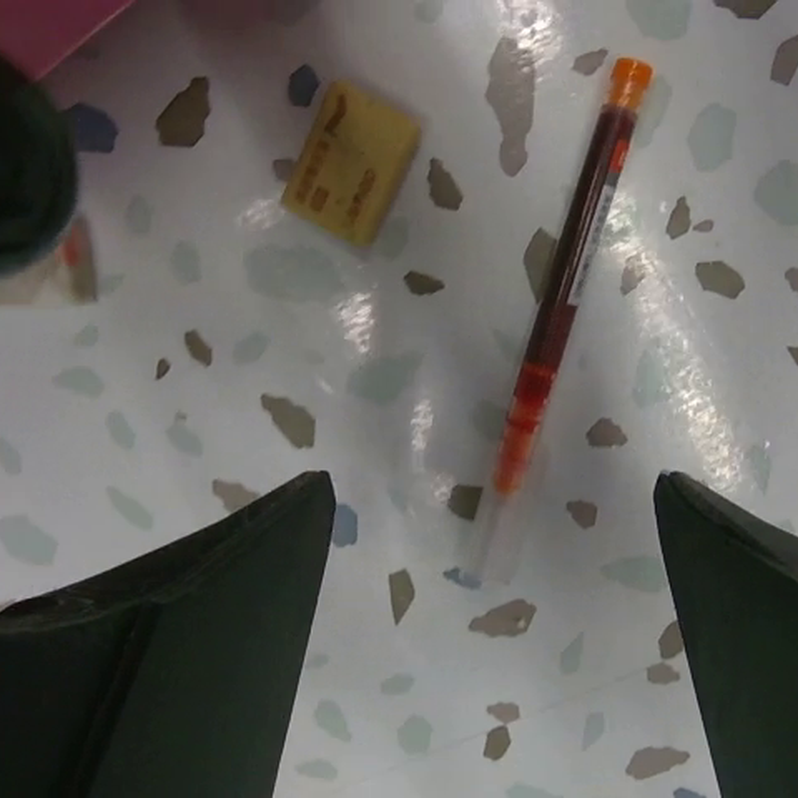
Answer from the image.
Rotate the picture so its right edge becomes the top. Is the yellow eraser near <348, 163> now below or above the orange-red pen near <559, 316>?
below

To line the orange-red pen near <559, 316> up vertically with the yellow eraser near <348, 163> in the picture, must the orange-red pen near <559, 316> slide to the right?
no

